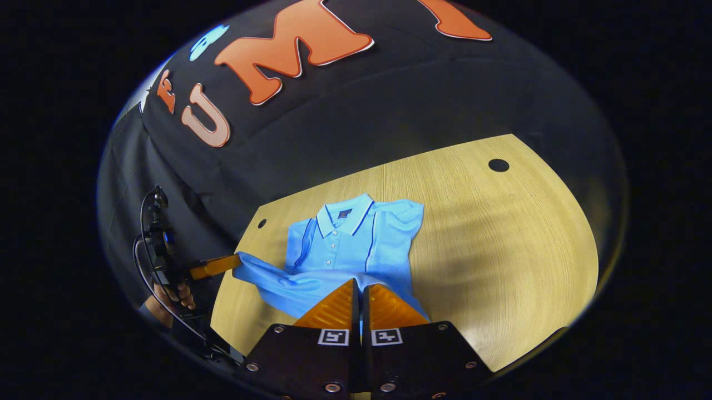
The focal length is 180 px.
1. Which is nearer in depth, the surface at (280, 122) or the surface at (337, 158)?
The surface at (280, 122)
2. Give me the depth of the surface at (273, 173). Answer in centimeters.
59.3 centimetres
3. Say which is more distant from the camera: the surface at (221, 209) or the surface at (297, 123).
The surface at (221, 209)
4. How far back from the lens is the surface at (412, 147)? Answer in centimeters.
46.0 centimetres
5. What distance is the surface at (389, 145) from the camera at? Answer in centimeters.
46.4 centimetres
6. what's the real distance the surface at (280, 122) to the surface at (337, 158)
Answer in centimeters.
20.9 centimetres
